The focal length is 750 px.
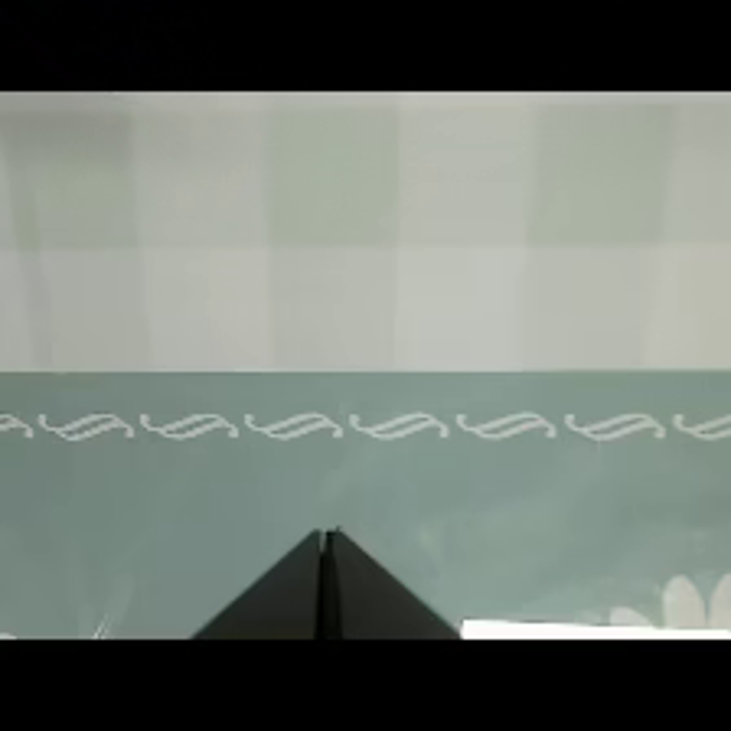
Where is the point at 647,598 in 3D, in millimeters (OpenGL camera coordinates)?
(128, -75, -291)

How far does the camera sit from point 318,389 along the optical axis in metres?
0.269

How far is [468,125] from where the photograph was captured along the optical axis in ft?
0.776

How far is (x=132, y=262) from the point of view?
254 millimetres

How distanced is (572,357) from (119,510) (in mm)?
176

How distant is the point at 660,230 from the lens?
24.6cm

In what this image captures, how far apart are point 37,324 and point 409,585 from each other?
17.0 cm

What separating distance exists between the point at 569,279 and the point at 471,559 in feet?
0.366

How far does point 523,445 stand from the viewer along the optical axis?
27.4 cm

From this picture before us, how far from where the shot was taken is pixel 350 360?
0.868ft

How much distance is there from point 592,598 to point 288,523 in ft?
0.401

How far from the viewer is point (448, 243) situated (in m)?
0.250

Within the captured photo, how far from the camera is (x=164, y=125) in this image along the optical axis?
0.238 meters

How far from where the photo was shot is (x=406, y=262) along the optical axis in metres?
0.252

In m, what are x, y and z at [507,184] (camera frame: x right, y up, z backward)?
(0.062, 0.072, -0.243)

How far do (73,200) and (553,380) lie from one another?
0.575ft

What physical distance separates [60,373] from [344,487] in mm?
111

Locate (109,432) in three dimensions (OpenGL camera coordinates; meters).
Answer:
(-0.077, -0.010, -0.276)
